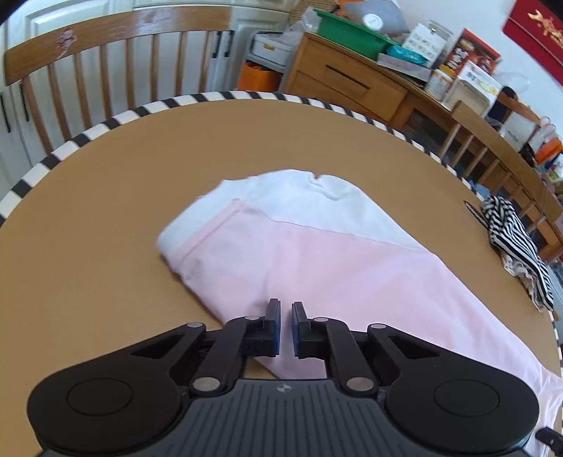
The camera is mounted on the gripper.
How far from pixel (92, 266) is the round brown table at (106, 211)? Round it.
5 cm
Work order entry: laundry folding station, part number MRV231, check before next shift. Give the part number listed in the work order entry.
The part number listed is MRV231.
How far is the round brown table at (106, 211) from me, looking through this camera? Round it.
18 cm
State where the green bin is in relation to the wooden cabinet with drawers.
The green bin is on top of the wooden cabinet.
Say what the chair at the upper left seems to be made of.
The chair seems to be made of wood.
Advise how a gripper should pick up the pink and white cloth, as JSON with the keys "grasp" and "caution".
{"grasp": "pinch a raised fold or an edge of the fabric and lift slowly", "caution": "avoid pressing the fingers hard into the tabletop"}
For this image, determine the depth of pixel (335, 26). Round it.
64 cm
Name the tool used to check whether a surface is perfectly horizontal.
A spirit level
